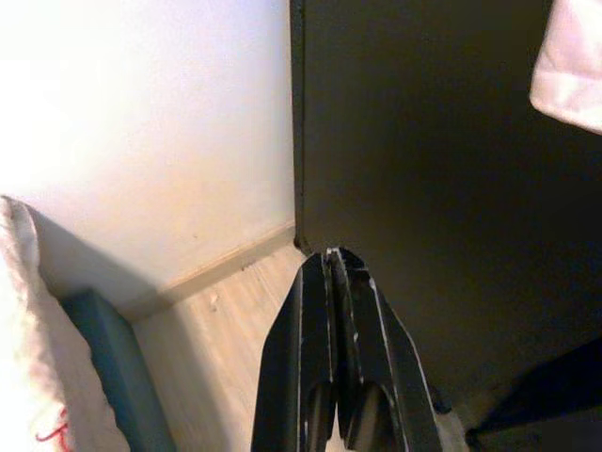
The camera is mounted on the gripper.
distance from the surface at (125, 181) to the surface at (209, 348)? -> About 42.7 cm.
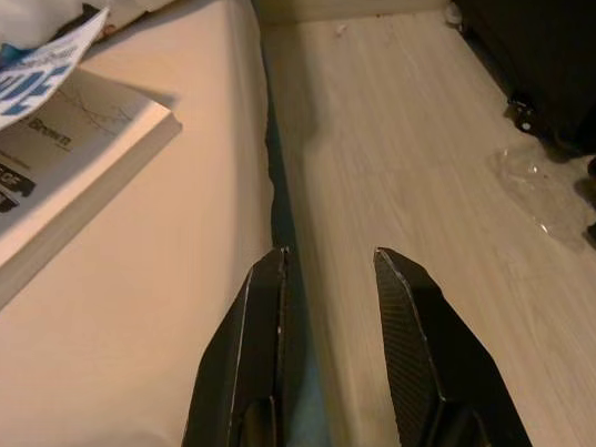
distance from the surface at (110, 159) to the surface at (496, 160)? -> About 70.8 cm.
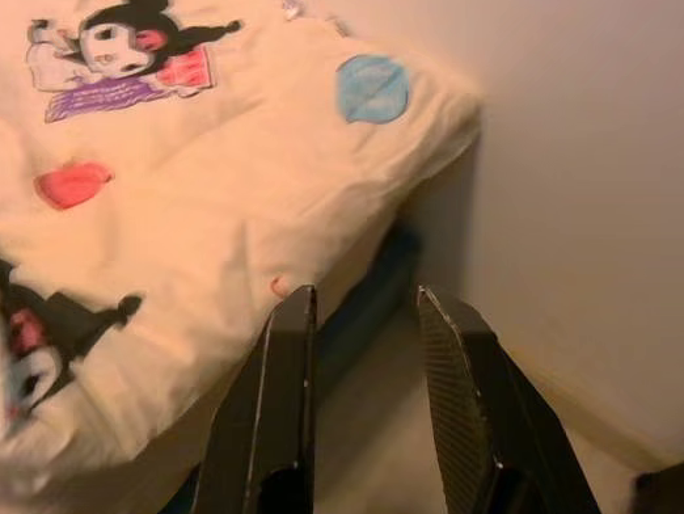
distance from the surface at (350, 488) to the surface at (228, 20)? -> About 66.8 cm.
